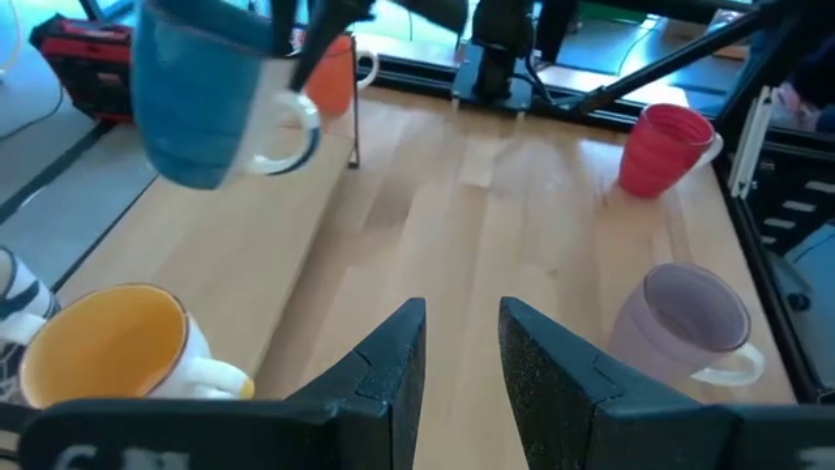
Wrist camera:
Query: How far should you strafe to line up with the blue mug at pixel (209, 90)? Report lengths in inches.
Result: Left: 5.2 in.
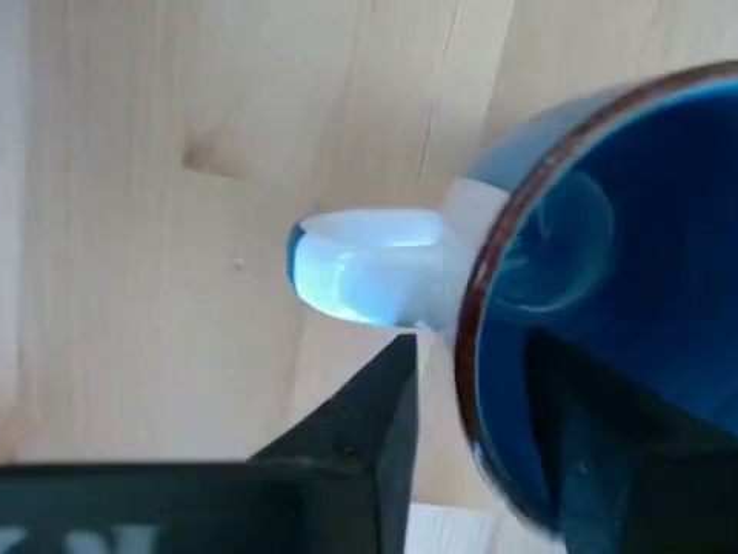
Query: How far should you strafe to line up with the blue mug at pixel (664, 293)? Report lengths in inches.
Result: Right: 2.3 in.
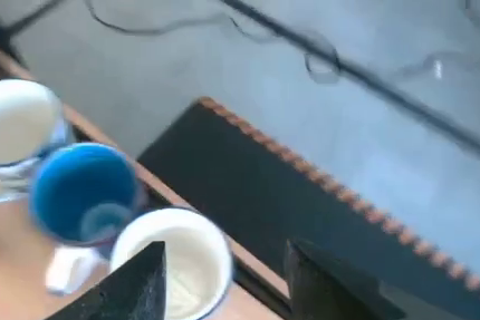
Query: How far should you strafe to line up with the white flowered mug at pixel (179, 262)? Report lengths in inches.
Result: Left: 0.7 in.
